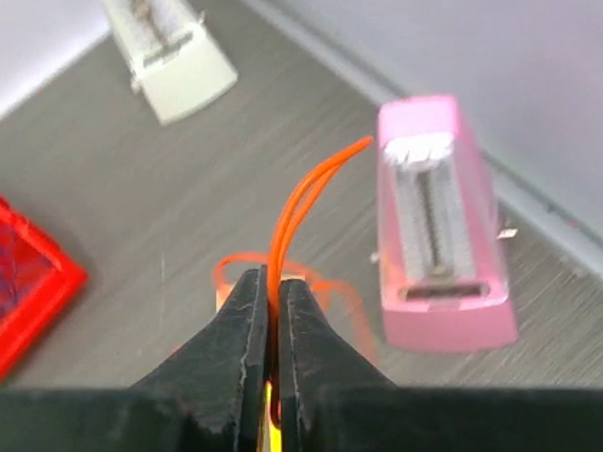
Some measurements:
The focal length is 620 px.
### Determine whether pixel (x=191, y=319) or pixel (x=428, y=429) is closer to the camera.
pixel (x=428, y=429)

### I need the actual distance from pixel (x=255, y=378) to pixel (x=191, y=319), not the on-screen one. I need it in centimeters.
43.5

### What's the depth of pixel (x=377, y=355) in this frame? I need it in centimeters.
45.8

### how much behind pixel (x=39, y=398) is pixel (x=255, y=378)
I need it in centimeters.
5.3

